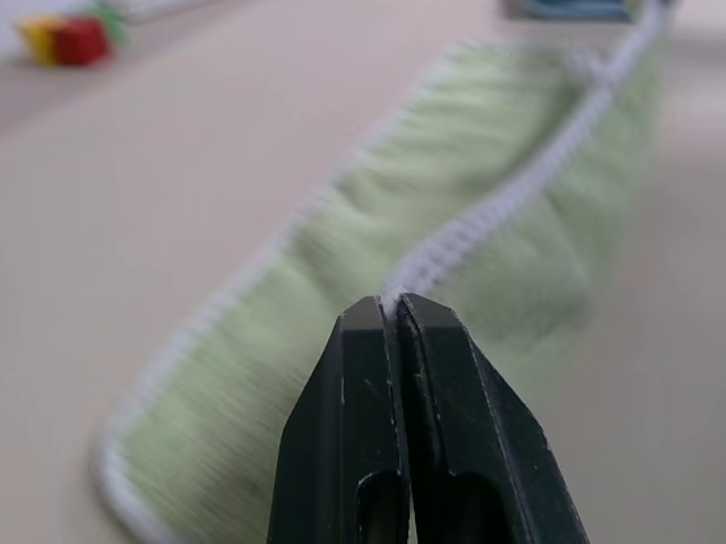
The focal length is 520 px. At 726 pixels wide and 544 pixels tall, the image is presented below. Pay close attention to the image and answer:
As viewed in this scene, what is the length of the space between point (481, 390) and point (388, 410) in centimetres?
1.3

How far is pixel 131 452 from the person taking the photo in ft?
0.590

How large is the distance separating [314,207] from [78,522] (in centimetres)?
18.5

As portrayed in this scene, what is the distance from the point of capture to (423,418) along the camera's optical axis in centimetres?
6.5

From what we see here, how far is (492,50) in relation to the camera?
0.456 metres

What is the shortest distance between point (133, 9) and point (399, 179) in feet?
1.713

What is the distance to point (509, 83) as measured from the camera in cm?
39.8

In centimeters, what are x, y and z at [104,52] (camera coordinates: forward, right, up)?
(52.9, -27.4, 23.4)

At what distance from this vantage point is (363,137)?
34.8 cm

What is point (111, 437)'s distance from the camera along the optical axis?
0.607ft

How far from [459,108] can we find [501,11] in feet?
0.842

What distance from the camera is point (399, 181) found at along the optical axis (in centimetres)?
30.3

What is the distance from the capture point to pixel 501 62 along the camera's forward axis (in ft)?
1.419

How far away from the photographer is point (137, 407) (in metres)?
0.195

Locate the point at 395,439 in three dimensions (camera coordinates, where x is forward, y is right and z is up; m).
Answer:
(0.061, 0.004, -0.020)

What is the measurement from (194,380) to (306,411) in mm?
151

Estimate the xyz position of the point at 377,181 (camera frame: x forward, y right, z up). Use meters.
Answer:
(0.305, 0.008, 0.053)

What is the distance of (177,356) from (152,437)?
0.039 meters
